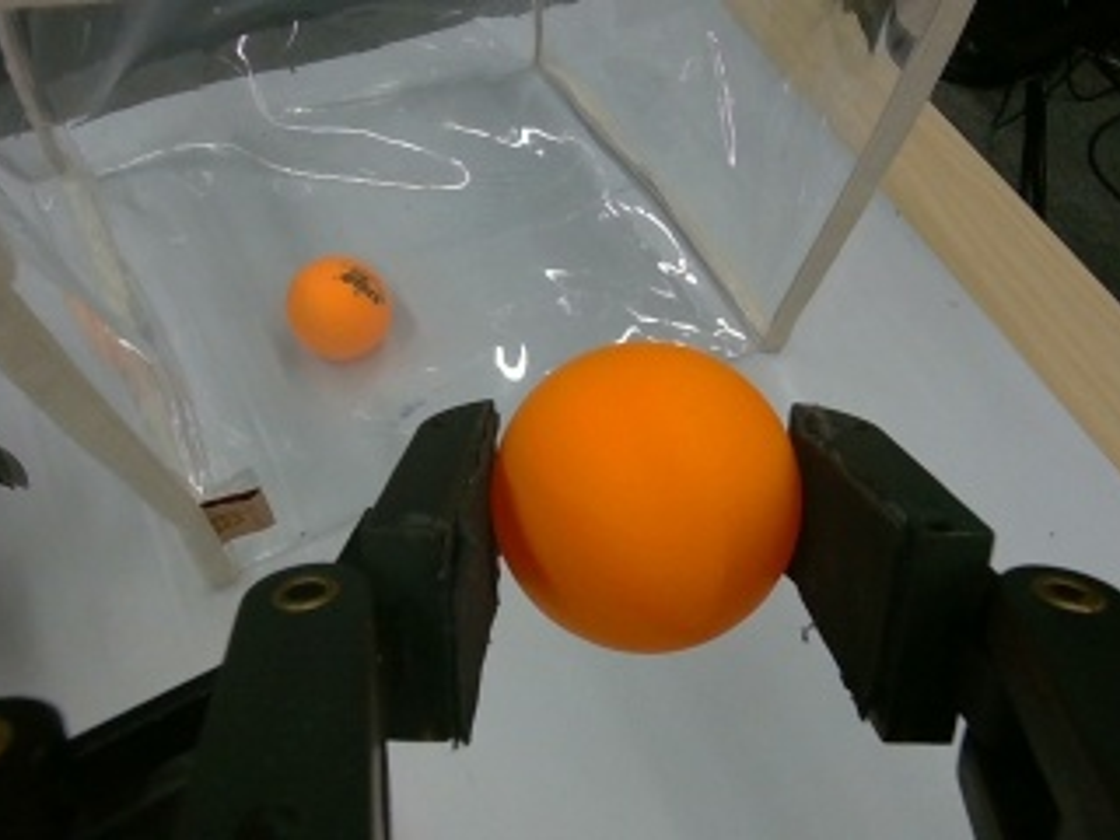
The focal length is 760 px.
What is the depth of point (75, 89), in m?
0.33
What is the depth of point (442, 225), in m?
0.35
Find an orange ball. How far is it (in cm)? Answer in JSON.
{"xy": [645, 467], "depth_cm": 8.0}
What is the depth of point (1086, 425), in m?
0.36
